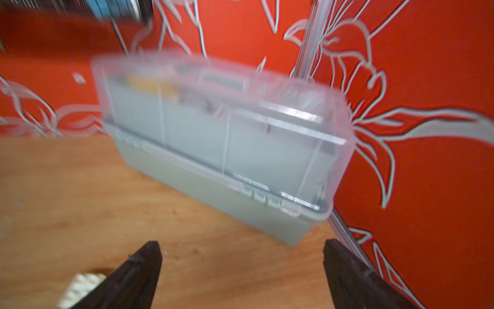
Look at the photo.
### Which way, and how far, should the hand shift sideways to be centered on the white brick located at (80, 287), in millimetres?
Left 197 millimetres.

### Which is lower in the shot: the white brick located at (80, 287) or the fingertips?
The white brick located at (80, 287).

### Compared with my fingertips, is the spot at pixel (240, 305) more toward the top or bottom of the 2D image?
Bottom.

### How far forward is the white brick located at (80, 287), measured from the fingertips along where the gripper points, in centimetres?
5.4 centimetres.

